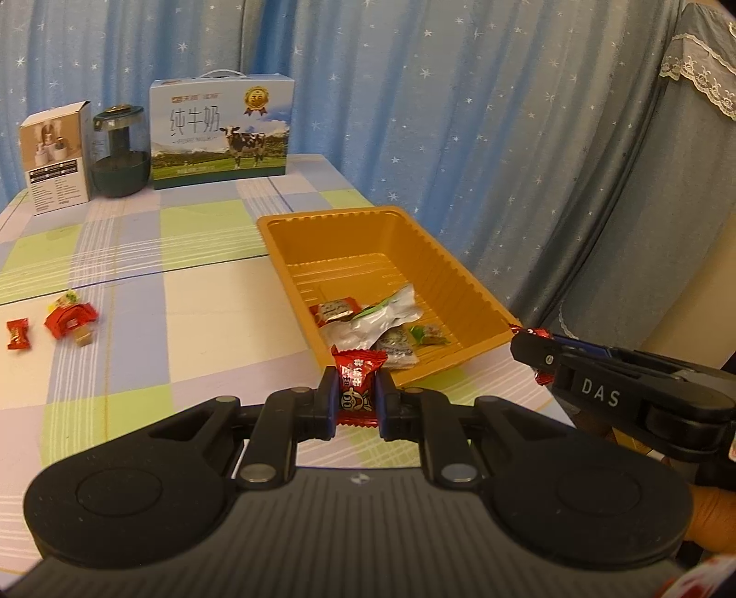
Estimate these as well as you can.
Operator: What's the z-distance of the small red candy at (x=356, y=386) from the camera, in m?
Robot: 0.143m.
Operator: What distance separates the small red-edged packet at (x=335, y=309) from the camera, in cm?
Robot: 35.8cm.
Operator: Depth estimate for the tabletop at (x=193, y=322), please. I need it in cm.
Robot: 34.8cm.
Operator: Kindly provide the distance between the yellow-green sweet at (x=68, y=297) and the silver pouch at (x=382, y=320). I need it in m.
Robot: 0.381m.
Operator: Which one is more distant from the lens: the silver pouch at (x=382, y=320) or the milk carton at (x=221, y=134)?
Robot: The milk carton.
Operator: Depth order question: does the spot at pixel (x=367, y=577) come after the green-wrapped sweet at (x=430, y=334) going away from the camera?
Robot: No.
